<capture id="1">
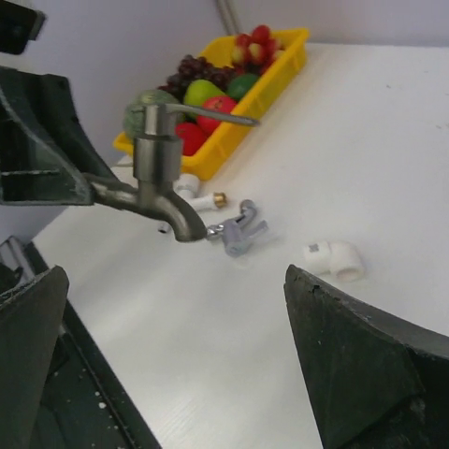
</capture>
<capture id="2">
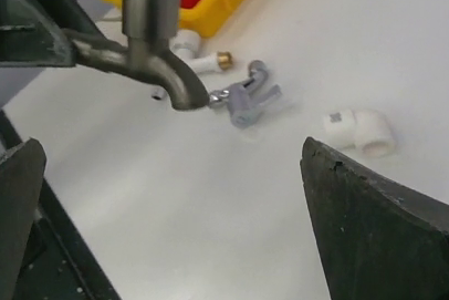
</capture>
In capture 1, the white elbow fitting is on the right.
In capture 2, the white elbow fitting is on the right.
